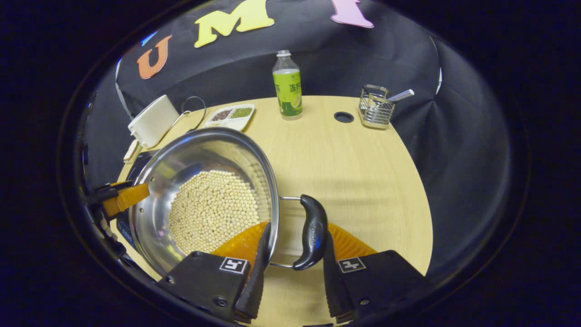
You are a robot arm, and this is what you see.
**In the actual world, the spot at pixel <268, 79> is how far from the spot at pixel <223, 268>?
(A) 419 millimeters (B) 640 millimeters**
B

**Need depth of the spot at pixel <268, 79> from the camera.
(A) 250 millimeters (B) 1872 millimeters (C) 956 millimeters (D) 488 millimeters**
D

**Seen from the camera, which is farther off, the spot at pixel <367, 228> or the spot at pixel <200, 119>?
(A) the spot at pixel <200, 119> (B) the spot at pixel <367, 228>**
A

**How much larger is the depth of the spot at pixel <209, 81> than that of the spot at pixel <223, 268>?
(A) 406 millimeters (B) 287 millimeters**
A

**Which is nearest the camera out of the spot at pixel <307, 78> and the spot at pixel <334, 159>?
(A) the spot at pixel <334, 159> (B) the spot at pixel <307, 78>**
A

